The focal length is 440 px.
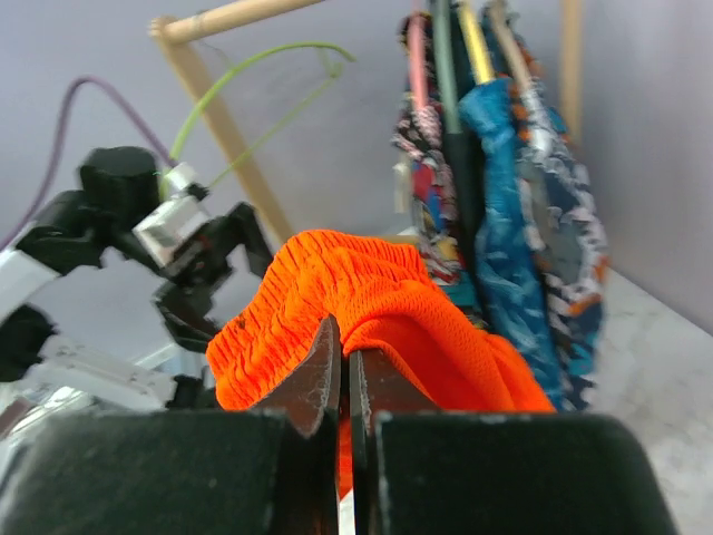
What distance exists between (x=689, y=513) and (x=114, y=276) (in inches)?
39.87

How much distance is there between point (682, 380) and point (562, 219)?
41.2cm

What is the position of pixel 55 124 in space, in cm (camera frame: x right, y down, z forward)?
(-50.4, -24.2, 72.5)

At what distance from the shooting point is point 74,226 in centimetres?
43.7

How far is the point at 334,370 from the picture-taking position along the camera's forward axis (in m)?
0.099

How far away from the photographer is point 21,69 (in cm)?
67.1

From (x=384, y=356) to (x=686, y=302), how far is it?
76.1cm

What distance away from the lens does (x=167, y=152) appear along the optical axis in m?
0.814

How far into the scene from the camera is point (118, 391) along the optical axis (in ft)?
2.129

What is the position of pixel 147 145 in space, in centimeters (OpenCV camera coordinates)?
(-38.1, -22.6, 79.5)

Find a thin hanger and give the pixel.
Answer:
(265, 52)

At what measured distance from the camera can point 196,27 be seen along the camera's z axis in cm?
58.6

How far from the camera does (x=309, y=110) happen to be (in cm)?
86.5

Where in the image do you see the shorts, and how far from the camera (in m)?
(368, 295), 0.138 m

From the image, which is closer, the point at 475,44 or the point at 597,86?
the point at 475,44

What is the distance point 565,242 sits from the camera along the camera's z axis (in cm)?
40.1

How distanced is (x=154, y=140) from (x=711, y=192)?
33.94 inches

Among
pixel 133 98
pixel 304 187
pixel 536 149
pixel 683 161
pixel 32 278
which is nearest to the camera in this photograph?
pixel 536 149

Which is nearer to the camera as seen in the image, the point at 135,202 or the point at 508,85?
the point at 508,85
